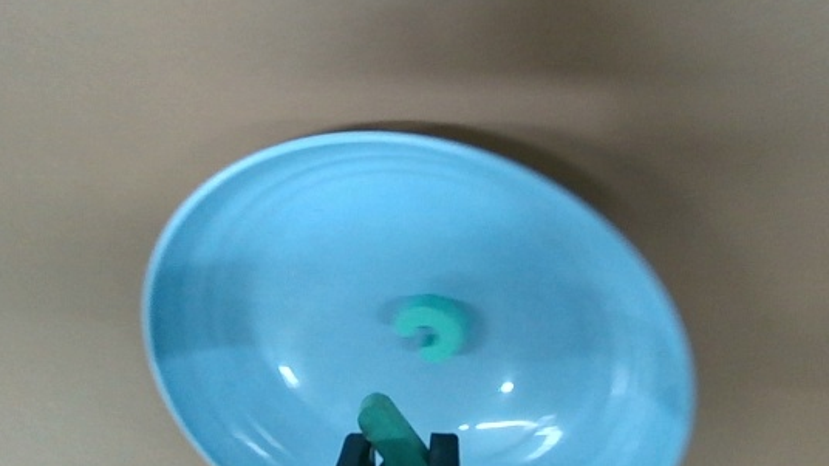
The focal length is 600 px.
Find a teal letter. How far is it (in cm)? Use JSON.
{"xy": [388, 440], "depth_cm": 14.5}
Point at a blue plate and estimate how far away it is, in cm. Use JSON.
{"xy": [249, 251], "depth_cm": 22.0}
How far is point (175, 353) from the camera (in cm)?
23.3
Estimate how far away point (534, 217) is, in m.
0.189
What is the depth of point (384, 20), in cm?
17.9
